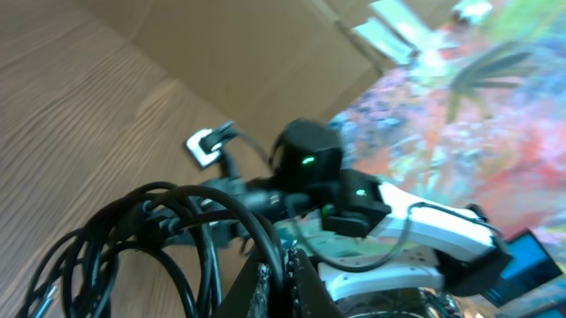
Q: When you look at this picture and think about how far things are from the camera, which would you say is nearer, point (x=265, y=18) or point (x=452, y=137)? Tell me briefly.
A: It looks like point (x=265, y=18) is nearer.
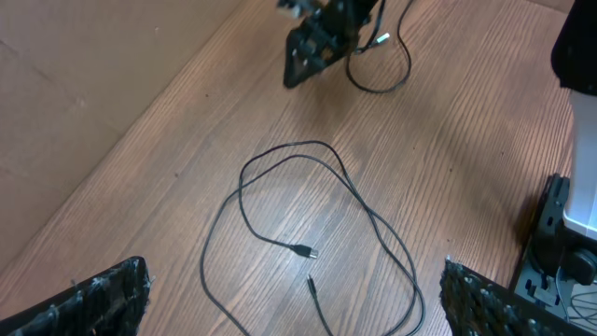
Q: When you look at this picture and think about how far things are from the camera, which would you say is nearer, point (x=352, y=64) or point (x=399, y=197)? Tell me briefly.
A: It looks like point (x=399, y=197) is nearer.
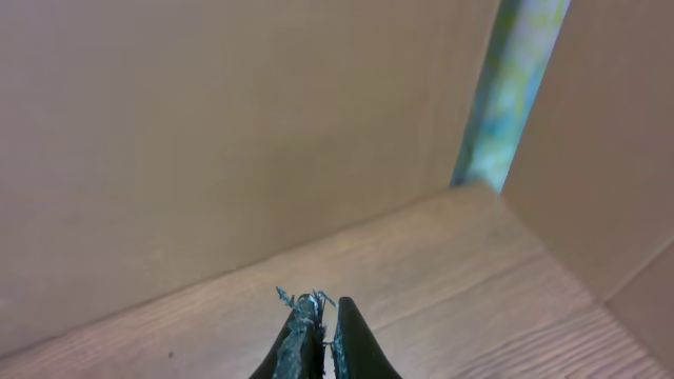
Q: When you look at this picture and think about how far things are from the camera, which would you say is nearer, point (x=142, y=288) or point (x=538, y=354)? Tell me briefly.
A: It looks like point (x=538, y=354) is nearer.
